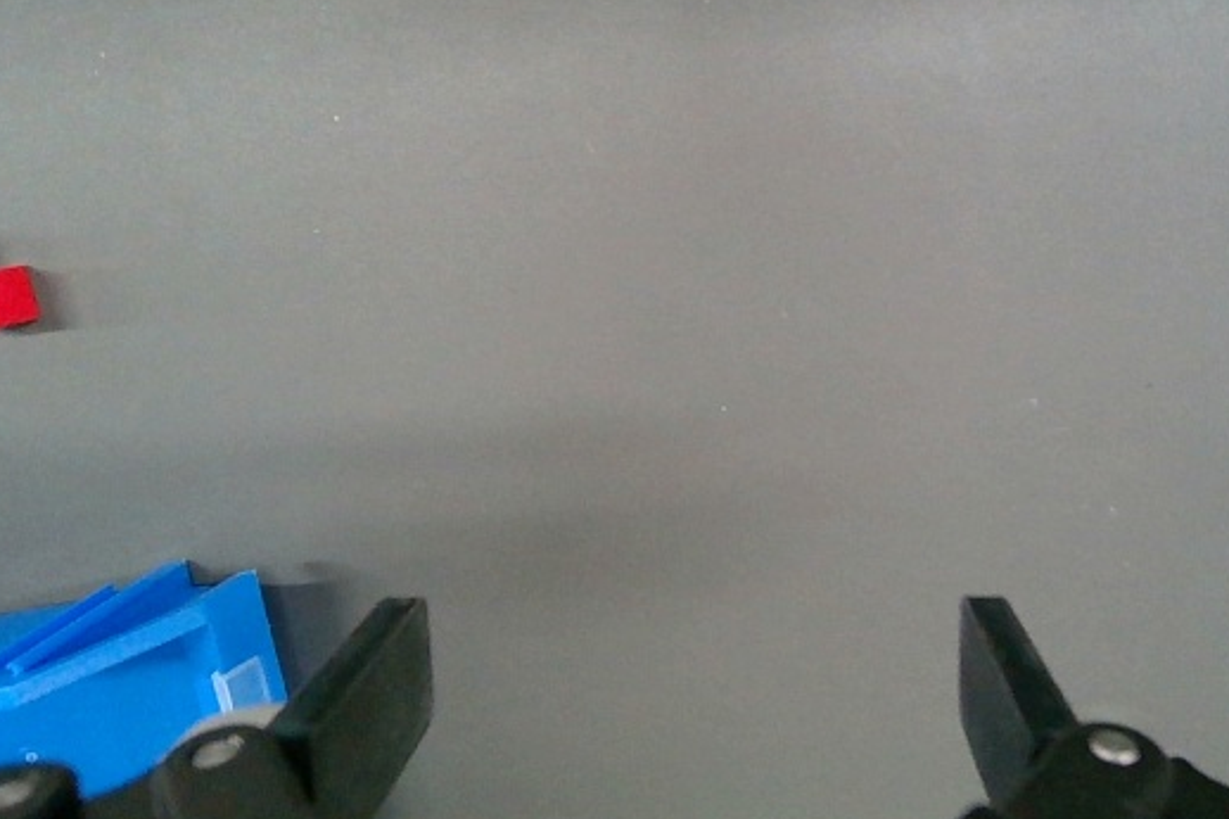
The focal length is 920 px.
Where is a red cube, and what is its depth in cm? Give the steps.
Location: (1, 297)
Edge pixels: (7, 267), (7, 328)
Apparent size = 328 - 267 = 61 px
Physical size ≈ 3.8 cm
Depth = focal length × physical size / apparent size = 920 × 3.8 / 61 = 57.3 cm
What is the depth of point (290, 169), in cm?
55.4
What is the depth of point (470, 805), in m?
0.616
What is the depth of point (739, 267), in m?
0.552
